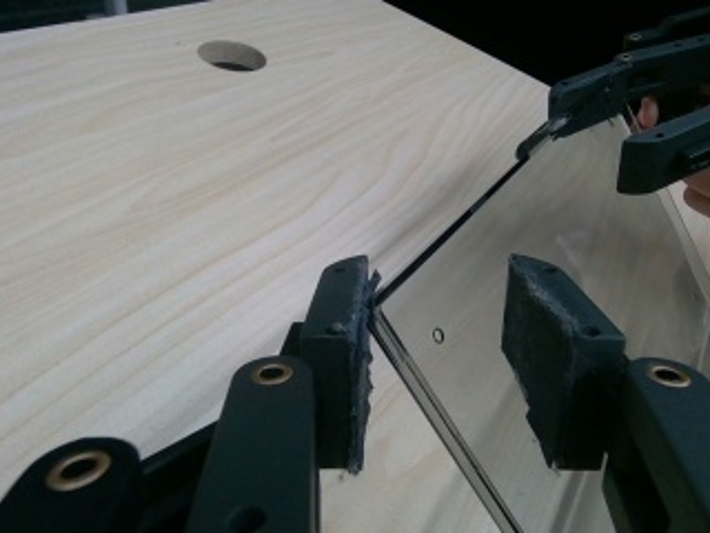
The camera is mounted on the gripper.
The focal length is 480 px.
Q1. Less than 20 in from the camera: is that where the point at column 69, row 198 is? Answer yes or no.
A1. yes

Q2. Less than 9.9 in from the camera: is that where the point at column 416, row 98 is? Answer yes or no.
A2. no

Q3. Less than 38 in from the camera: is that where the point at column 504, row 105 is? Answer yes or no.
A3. yes

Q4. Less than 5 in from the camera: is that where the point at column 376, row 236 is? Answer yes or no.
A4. no

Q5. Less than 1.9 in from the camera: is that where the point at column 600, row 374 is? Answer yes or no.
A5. no

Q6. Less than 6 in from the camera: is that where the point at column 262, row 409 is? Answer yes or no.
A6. yes

